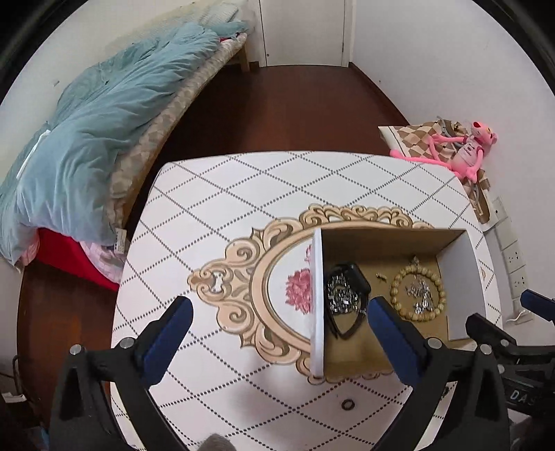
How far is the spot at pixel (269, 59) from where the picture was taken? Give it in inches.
roughly 64.6in

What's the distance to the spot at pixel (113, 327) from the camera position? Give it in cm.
roughly 20.4cm

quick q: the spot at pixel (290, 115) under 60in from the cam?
yes

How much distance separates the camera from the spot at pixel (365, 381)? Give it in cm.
roughly 17.0cm

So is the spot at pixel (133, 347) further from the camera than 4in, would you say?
no

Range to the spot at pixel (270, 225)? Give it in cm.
roughly 26.5cm

